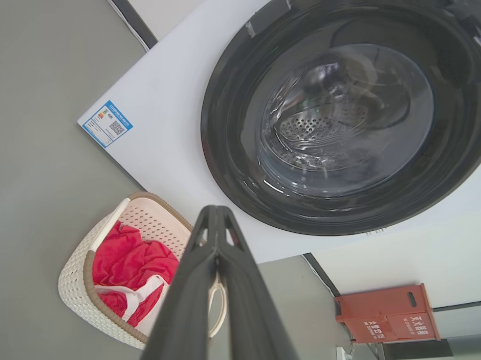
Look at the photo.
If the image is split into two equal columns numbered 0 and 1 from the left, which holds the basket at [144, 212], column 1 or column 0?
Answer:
Column 0.
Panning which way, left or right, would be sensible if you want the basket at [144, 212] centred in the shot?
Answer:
Left.
